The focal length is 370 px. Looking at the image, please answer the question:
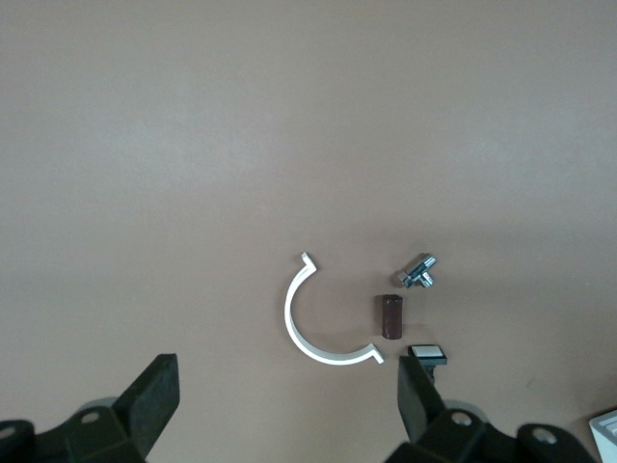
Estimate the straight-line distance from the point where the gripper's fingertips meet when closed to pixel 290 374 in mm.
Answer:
446

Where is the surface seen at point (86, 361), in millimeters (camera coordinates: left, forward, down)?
(352, 578, 196)

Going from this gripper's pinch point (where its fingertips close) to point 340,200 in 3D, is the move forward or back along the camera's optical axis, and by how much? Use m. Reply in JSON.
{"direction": "forward", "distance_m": 0.381}

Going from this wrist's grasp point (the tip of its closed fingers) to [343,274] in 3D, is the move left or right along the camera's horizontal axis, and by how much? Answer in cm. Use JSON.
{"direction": "right", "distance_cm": 5.8}

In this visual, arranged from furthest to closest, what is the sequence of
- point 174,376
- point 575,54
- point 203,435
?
point 203,435 > point 575,54 > point 174,376

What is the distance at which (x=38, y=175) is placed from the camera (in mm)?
539

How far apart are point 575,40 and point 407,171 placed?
293 millimetres

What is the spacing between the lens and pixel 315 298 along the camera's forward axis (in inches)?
22.25

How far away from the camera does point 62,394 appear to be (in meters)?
0.58

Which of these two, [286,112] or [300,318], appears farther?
[300,318]

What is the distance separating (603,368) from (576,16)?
52.5 centimetres

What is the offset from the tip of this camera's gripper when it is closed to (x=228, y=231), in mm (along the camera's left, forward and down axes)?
(111, 387, -69)

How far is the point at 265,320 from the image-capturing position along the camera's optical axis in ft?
1.87

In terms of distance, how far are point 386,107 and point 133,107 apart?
0.36 metres

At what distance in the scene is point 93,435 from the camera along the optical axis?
9.7cm

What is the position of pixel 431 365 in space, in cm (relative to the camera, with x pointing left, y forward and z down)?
(-17.7, 54.8, 19.1)

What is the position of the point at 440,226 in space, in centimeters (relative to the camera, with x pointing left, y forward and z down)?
(-19.0, 55.1, -1.4)

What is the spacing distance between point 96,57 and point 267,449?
64.2cm

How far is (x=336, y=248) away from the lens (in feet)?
1.82

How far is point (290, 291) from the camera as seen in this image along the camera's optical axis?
0.54m

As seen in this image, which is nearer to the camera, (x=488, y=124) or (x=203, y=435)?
(x=488, y=124)

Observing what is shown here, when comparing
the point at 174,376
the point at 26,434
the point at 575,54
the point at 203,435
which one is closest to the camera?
the point at 26,434

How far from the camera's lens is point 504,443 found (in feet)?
0.34

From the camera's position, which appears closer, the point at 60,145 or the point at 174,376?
the point at 174,376

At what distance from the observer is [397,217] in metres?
0.55

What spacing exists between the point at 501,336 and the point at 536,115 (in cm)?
33.2

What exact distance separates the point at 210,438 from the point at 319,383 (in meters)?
0.20
